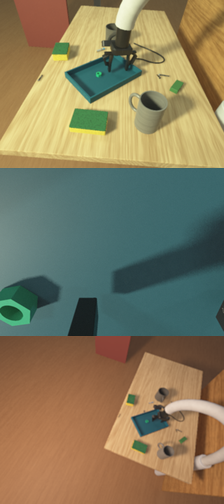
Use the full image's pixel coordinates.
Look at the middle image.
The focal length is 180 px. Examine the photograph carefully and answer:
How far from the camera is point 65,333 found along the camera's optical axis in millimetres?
120

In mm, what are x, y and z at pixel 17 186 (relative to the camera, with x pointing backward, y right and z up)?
(-71, -37, 25)

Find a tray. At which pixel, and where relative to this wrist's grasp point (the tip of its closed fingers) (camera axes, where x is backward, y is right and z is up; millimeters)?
(115, 247), offset (7, -21, 29)

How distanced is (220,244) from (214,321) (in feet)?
0.171

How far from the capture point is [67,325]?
0.379 ft

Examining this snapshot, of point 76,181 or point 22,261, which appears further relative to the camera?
point 22,261

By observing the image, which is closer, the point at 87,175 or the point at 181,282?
the point at 87,175

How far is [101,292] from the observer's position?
98 millimetres

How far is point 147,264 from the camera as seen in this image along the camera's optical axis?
8.7cm

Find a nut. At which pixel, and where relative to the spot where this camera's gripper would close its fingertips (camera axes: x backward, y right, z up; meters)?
[19,301], offset (-0.003, -0.070, 0.002)

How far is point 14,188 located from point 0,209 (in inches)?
0.47

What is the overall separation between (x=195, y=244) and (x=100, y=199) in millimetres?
45

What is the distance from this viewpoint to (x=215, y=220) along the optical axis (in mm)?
73

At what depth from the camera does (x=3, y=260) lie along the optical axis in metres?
0.091

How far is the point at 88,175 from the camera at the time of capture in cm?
6.7

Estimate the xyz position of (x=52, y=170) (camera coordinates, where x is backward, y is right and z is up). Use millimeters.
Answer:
(-67, -22, 30)

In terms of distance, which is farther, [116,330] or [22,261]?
[116,330]

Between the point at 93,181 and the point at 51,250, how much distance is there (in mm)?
38

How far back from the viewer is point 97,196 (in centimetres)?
7.1
